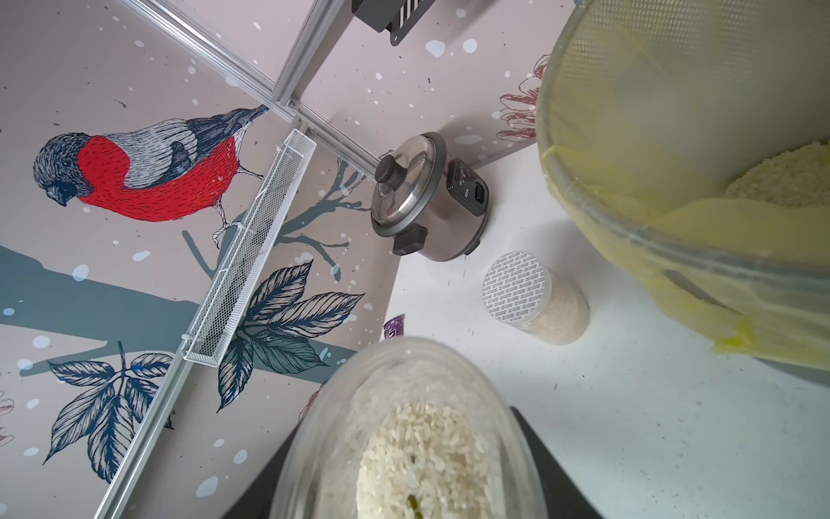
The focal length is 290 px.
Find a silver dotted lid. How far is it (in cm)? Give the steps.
Location: (517, 280)
Edge pixels: (494, 317), (536, 259)
Size in pixels = √((536 - 494)² + (317 - 259)²) = 72 px
True size ≈ 8.0 cm
Depth = focal length × true size / size in pixels = 290 × 8.0 / 72 = 32.2 cm
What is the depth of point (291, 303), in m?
0.67
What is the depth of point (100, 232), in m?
0.49
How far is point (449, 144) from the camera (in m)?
0.71
